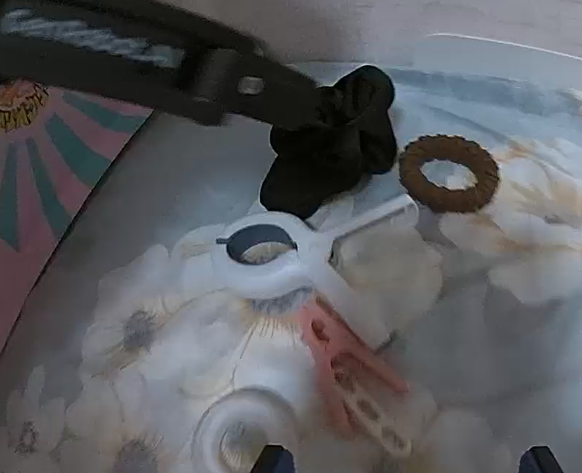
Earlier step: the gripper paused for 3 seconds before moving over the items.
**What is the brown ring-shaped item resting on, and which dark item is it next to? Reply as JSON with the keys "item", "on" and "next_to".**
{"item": "brown ring-shaped item", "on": "floral fabric", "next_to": "black scrunched fabric item"}

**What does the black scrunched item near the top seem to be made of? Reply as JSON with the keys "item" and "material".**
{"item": "black scrunched item", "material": "fabric"}

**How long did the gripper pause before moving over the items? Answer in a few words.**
3 seconds

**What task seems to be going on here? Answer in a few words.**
Picking up small items

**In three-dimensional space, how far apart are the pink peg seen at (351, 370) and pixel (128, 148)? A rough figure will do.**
Around 0.24 m

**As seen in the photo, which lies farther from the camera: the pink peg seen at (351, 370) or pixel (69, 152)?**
Pixel (69, 152)

